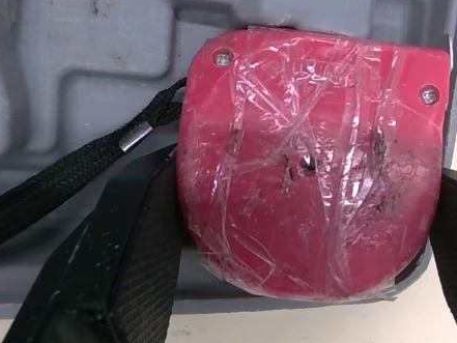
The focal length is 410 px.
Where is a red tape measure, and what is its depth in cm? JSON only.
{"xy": [307, 200], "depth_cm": 8.2}
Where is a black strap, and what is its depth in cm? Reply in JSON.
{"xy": [68, 184], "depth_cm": 8.7}
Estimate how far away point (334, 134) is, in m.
0.083
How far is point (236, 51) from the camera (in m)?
0.087
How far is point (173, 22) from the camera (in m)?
0.091
